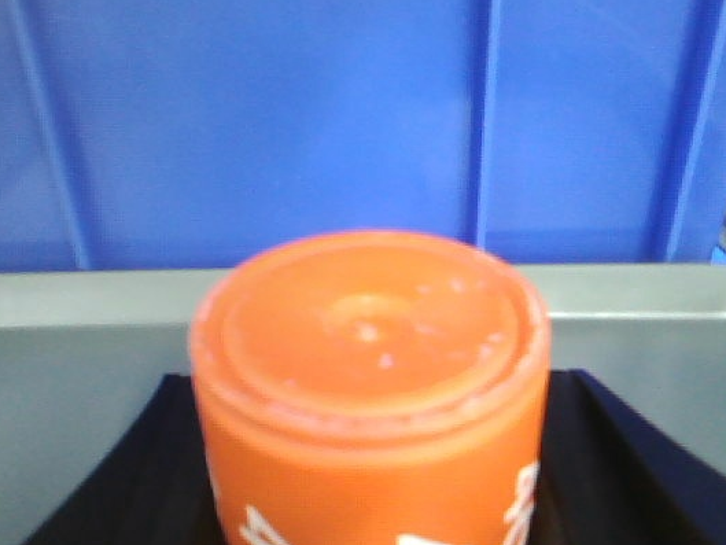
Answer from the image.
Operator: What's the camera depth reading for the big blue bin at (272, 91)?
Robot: 20.9 cm
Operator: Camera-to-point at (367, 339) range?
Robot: 7.9 cm
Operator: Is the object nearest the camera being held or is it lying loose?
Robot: It appears to be held.
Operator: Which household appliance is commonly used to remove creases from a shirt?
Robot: A clothes iron.
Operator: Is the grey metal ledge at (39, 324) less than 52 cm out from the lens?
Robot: Yes
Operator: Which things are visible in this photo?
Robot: The photo shows an orange cylindrical object with white markings, dark gripper parts on either side of it, a pale horizontal ledge, a grey surface and a ribbed blue panel.
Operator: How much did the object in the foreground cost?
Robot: The photo does not show what the object cost, so I cannot tell.
